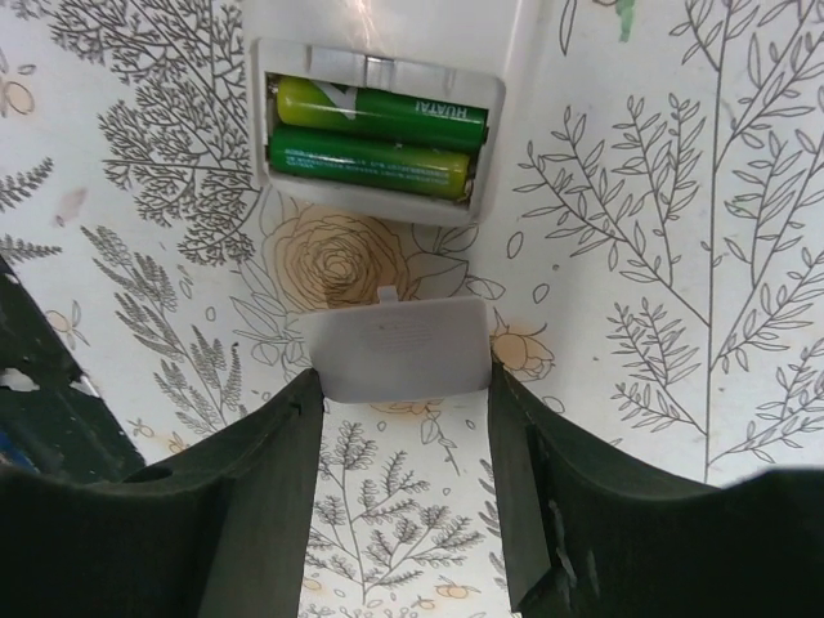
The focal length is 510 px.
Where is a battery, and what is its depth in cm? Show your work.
Pixel: (365, 112)
Edges: (276, 97), (486, 132)
Apparent size = sqrt((486 - 276)^2 + (132 - 97)^2) = 213 px
True size ≈ 4.2 cm
Distance = focal length * true size / apparent size = 510 * 4.2 / 213 = 10.1 cm
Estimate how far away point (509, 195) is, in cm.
12.0
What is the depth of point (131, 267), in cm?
14.9
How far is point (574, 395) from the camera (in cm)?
15.0
